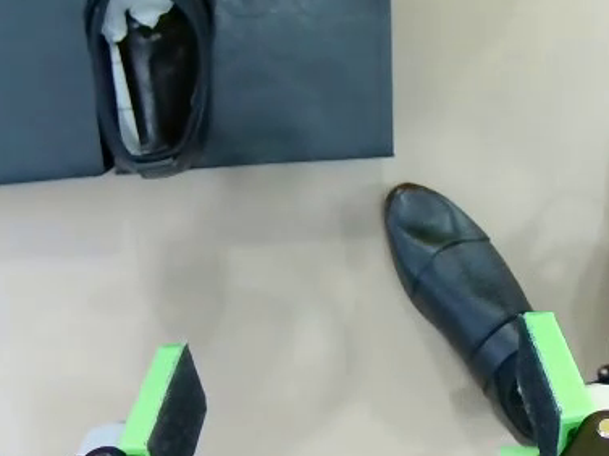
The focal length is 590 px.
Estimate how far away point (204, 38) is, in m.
0.33
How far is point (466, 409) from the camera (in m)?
0.52
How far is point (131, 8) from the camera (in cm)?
36.6
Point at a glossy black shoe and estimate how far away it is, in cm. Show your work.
Pixel: (454, 277)
Endpoints: (438, 329), (514, 278)
Size in pixels = sqrt((514 - 438)^2 + (329 - 278)^2) = 92 px
True size: about 7.7 cm
Depth = focal length * true size / size in pixels = 590 * 7.7 / 92 = 49.4 cm
